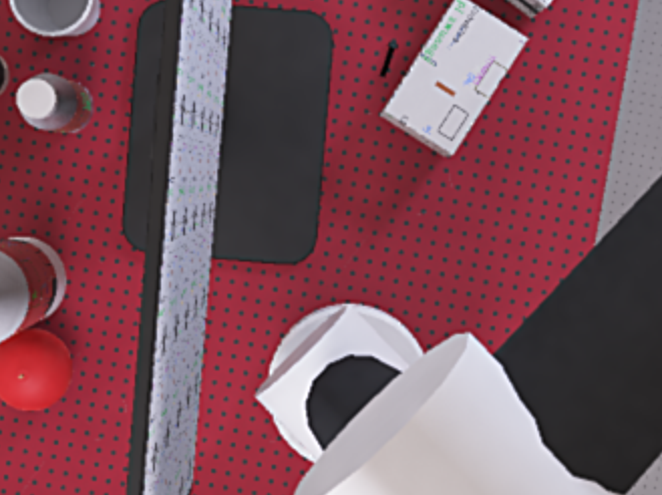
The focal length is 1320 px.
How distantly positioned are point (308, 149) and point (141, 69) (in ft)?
0.524

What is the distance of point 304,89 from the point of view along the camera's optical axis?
3.722 ft

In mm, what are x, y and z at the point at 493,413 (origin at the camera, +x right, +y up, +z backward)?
(64, -66, -530)

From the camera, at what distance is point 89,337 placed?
1.154m

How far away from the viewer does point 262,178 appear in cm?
113.8

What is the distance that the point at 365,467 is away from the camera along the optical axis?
1.688ft

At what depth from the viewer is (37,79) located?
39.73 inches

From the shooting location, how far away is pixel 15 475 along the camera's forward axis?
116.0 centimetres

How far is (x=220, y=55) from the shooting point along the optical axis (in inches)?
36.81

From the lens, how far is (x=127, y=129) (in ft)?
3.755

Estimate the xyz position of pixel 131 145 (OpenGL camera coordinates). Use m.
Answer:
(-0.172, 0.088, -1.136)

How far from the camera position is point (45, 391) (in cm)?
109.8

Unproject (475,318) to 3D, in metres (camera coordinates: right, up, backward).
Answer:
(0.125, -0.062, -1.157)
